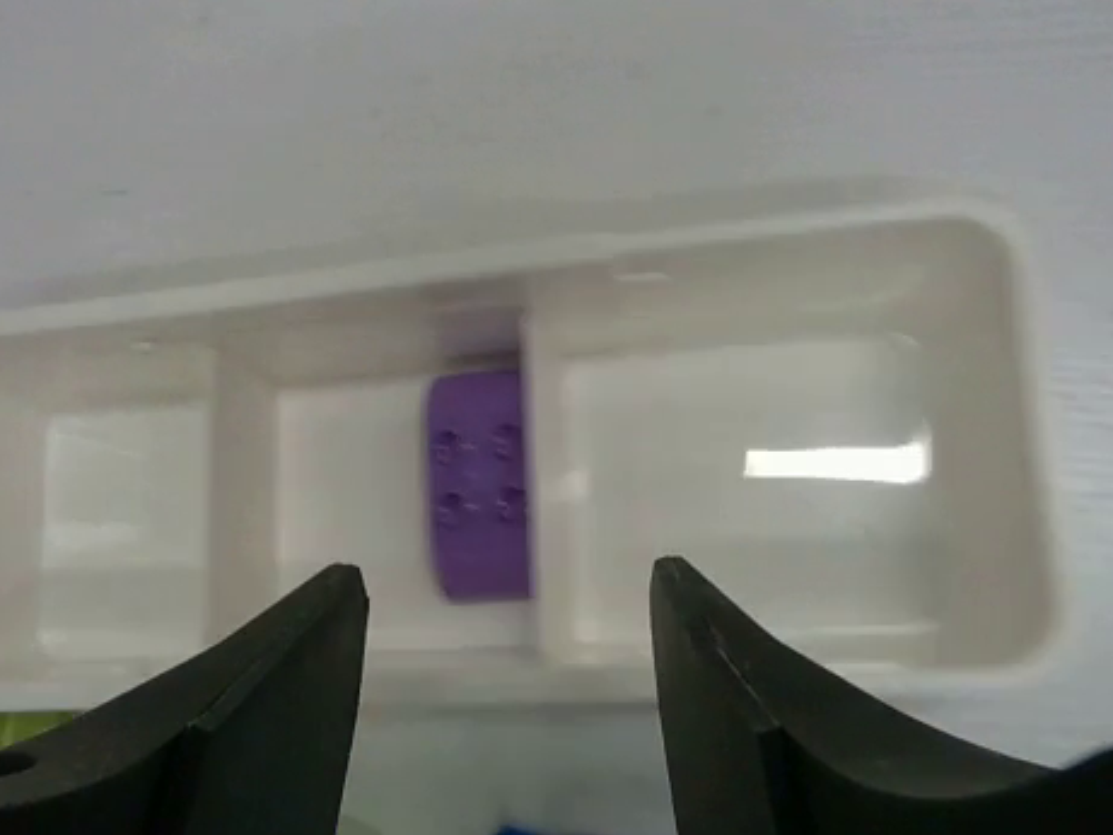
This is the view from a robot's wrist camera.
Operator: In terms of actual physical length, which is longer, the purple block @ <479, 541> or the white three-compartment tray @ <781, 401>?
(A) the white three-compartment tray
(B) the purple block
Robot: A
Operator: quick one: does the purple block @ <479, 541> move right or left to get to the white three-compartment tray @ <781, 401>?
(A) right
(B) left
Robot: A
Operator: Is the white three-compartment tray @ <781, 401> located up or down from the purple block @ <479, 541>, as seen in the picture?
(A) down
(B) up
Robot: B
